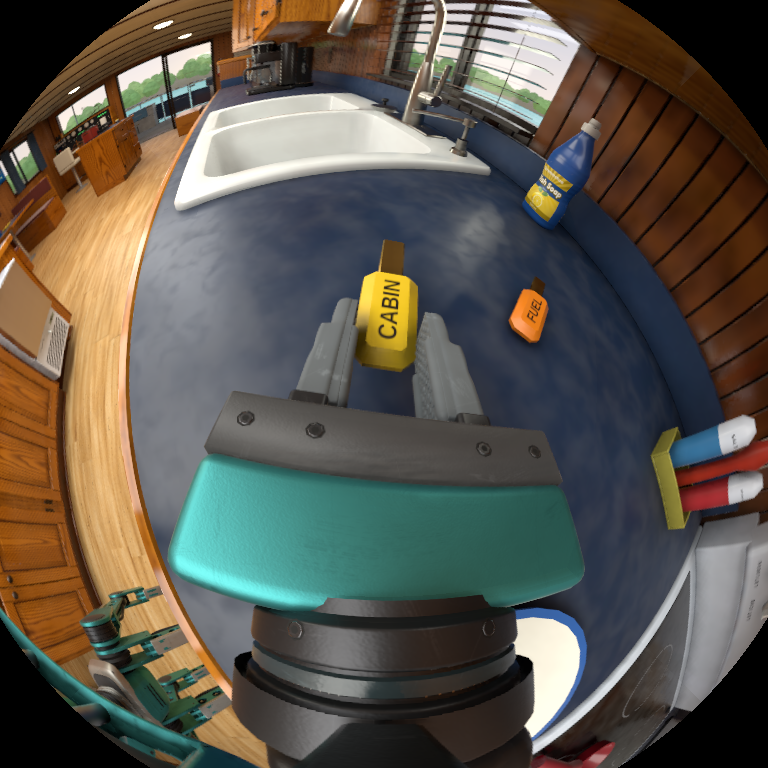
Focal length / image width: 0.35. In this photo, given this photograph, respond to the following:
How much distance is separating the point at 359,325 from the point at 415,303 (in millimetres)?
40

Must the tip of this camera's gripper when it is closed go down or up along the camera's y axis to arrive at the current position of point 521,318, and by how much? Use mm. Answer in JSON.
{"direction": "up", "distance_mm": 30}

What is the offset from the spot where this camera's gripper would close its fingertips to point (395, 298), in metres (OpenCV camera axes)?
(0.005, -0.019, 0.005)

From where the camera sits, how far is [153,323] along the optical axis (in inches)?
7.38

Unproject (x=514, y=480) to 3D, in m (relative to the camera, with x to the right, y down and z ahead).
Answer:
(0.033, 0.025, 0.061)

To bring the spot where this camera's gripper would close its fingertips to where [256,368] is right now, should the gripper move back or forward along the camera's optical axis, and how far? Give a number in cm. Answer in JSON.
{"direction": "forward", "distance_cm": 4.0}

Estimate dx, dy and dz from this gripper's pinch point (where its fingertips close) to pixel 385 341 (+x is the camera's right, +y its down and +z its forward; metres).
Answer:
(-0.001, 0.010, -0.007)

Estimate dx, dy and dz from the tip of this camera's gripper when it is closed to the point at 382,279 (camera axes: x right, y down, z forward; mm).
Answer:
(-3, -33, 10)

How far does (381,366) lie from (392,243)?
11.5 cm

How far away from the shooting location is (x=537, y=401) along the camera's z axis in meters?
0.22

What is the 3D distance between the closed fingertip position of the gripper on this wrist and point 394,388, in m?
0.06

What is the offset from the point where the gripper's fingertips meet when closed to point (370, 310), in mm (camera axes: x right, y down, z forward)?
(-10, -9, -1)

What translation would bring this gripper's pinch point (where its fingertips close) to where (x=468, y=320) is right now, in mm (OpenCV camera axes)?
(77, -27, 89)

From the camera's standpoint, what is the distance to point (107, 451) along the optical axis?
819 mm

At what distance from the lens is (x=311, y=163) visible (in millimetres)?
298

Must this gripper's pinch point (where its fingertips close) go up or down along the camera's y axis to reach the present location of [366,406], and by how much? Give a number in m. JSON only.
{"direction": "down", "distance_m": 0.048}

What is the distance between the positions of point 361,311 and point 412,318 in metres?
0.03

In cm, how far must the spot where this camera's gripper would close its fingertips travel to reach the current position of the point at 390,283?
3.1

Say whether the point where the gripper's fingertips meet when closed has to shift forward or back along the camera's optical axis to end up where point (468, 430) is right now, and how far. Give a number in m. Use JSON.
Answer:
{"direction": "back", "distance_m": 0.079}

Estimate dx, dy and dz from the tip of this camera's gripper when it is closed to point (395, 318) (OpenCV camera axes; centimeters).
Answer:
(0.5, -0.5, -0.1)
